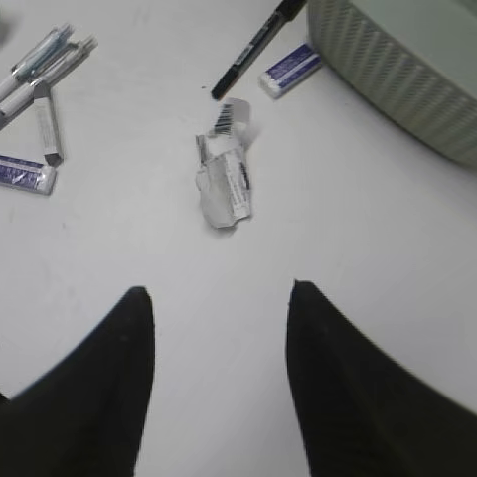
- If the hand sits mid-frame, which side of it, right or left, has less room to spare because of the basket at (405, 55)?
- Right
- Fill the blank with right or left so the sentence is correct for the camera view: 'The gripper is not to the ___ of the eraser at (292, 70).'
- Right
